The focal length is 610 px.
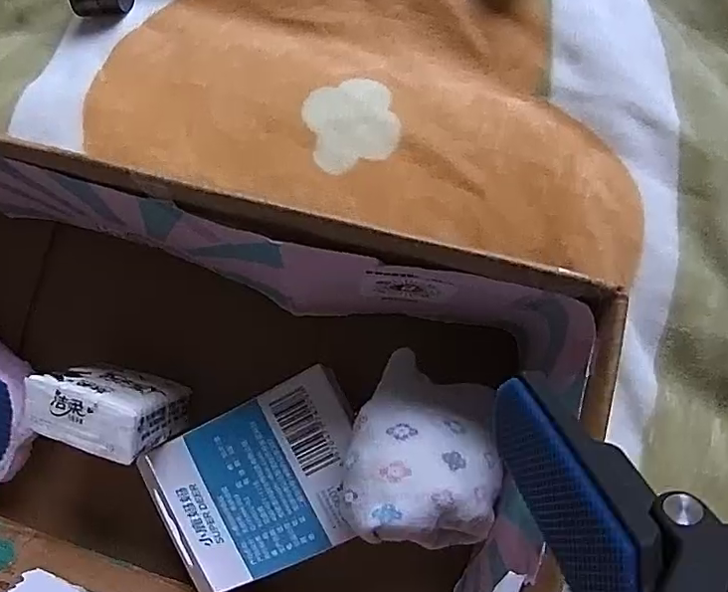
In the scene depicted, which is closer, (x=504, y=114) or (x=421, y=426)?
(x=421, y=426)

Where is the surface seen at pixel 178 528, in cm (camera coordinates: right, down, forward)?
(-6.7, 9.2, 21.6)

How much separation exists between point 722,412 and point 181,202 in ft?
0.768

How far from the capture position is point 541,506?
0.334 ft

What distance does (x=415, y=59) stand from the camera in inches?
11.04

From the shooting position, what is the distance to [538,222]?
0.816 feet

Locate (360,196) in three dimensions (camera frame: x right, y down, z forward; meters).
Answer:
(-0.001, -0.042, 0.255)

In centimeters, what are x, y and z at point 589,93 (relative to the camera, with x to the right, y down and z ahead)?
(11.1, -9.1, 26.7)

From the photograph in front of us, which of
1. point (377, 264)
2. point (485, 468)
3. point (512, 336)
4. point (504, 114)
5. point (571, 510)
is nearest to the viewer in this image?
point (571, 510)

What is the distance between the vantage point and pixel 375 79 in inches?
10.62

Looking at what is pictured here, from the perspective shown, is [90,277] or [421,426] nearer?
[421,426]

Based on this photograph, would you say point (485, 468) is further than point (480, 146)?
No

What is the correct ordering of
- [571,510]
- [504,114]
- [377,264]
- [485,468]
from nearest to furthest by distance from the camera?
[571,510], [377,264], [485,468], [504,114]

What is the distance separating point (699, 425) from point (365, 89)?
212 millimetres

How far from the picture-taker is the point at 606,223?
246 millimetres

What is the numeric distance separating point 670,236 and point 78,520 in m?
0.284

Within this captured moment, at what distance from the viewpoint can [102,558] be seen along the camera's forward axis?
224 mm

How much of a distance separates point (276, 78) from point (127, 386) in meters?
0.156

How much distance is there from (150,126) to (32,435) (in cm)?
15.3

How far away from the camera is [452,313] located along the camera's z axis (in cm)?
22.2

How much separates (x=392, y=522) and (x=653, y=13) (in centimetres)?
28.7

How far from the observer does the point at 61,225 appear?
0.256 meters

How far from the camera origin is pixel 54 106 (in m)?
0.277
